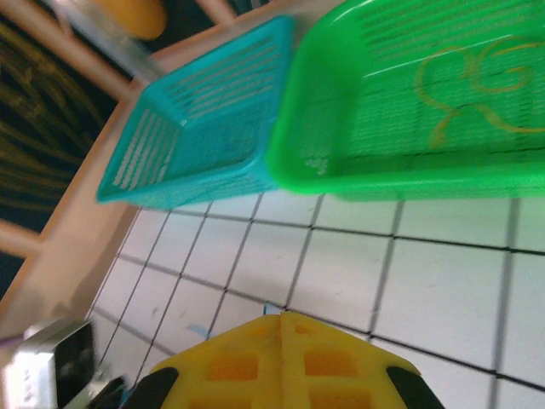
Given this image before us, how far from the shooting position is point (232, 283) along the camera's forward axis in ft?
1.441

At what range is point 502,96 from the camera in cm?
33.9

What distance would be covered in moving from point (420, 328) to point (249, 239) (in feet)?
0.784

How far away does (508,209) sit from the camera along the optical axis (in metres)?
0.295

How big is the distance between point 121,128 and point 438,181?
655mm

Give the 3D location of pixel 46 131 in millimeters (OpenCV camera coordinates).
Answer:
(-410, -139, 605)

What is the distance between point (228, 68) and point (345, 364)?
0.564m

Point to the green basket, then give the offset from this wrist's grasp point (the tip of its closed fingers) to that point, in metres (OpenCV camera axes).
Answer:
[341,145], offset (0.085, -0.114, 0.334)

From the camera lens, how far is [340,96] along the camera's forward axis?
440 millimetres

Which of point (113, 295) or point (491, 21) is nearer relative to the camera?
point (491, 21)

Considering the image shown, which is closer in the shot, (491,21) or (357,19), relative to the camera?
(491,21)

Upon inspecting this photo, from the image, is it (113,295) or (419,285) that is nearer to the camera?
(419,285)

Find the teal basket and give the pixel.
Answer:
(196, 128)

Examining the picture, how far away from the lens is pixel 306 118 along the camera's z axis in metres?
0.399

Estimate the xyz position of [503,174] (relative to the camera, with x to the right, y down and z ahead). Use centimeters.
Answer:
(15.2, -2.2, 21.8)

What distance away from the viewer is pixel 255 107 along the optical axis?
586 millimetres

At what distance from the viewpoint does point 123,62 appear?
69.2cm

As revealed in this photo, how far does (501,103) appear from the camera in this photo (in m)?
0.337

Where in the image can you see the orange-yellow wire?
(477,77)

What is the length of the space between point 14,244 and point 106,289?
0.568 feet
